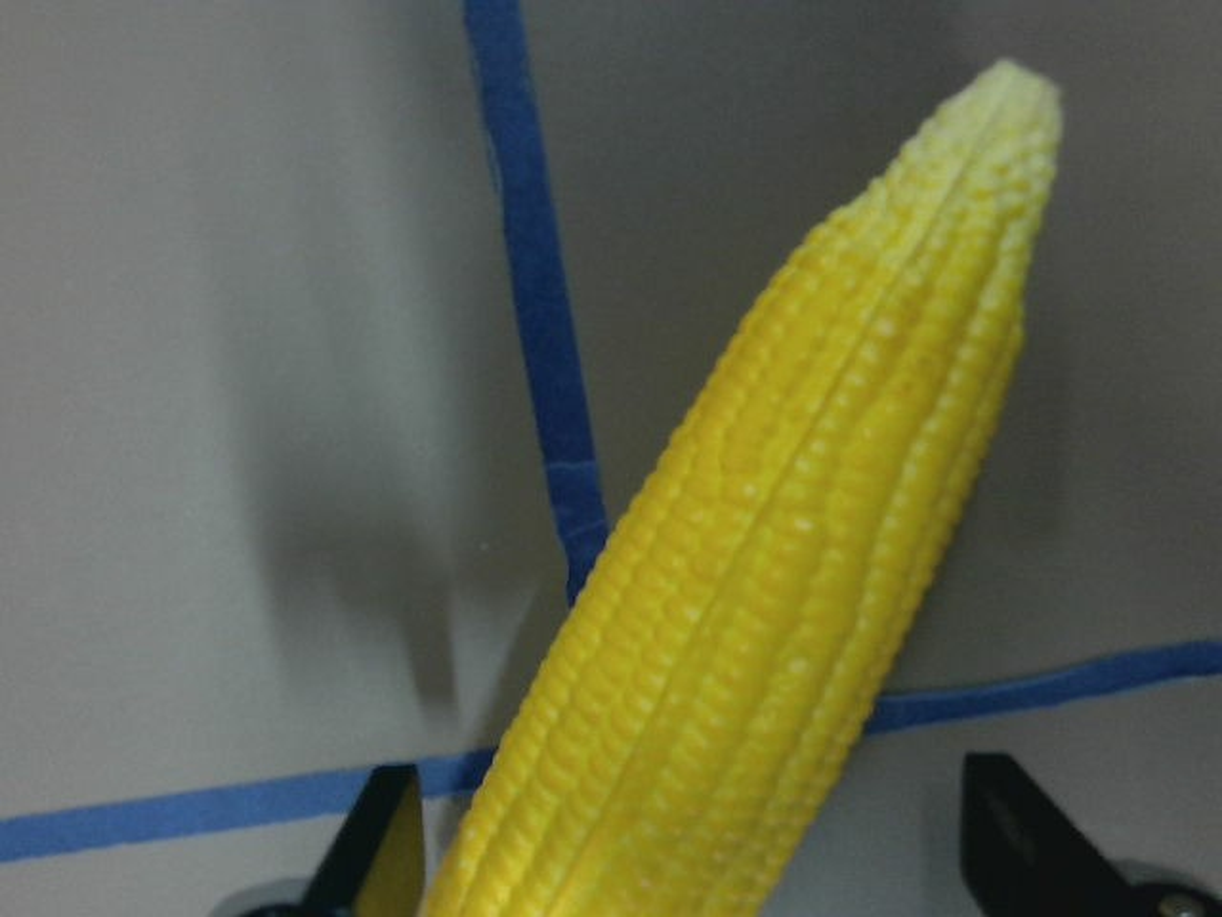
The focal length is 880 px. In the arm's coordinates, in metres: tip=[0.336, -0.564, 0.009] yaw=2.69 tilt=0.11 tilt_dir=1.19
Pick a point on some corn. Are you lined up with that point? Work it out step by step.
Corn: at (839, 497)
Going straight down, the gripper lands at: (684, 778)
Gap right in the picture ≈ 0.021 m
Gap up in the picture ≈ 0.058 m
Picture right, in the arm's axes = (cos(yaw), sin(yaw)) = (cos(2.69), sin(2.69)) = (-0.900, 0.436)
Picture up, in the arm's axes = (-sin(yaw), cos(yaw)) = (-0.436, -0.900)
Move = gap right × picture right + gap up × picture up = 0.021 × (-0.900, 0.436) + 0.058 × (-0.436, -0.900) = (-0.044, -0.043) m
Goal = tip + move = (0.336, -0.564) + (-0.044, -0.043) = (0.292, -0.607) m
Length of the move = √((-0.044)² + (-0.043)²) = 0.062 m
Lined up (within 0.02 m)? 0.062 ≥ 0.02, so no
